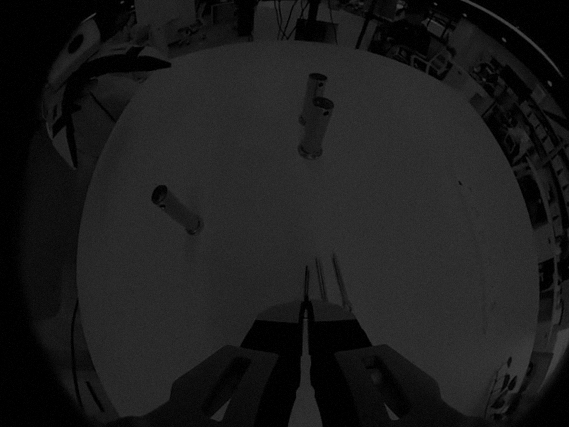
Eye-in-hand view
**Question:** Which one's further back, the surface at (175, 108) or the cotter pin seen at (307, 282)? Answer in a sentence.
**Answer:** Looking at the surface at (175, 108) and the cotter pin seen at (307, 282), the one further back is the surface at (175, 108).

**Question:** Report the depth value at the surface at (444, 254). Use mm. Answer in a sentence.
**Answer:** The surface at (444, 254) appears at a camera distance of 170 millimetres.

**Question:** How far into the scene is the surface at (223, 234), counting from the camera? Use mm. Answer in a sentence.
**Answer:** The camera sees the surface at (223, 234) at a depth of 152 millimetres.

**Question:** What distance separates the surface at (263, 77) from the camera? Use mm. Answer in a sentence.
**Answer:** In this image, the depth of the surface at (263, 77) is roughly 241 millimetres.

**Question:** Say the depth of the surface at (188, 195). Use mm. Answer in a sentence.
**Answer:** In this image, the depth of the surface at (188, 195) is roughly 160 millimetres.

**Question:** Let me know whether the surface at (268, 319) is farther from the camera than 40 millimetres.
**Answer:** yes

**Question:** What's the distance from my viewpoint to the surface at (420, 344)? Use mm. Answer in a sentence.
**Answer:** The image puts the surface at (420, 344) at a depth of 131 millimetres.

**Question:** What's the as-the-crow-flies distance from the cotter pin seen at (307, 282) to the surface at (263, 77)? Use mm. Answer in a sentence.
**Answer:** Measured in 3D, the distance from the cotter pin seen at (307, 282) to the surface at (263, 77) is 301 millimetres.

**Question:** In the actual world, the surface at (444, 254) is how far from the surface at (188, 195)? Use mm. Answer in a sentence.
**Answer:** Taking depth into account, the surface at (444, 254) and the surface at (188, 195) are 288 millimetres apart.

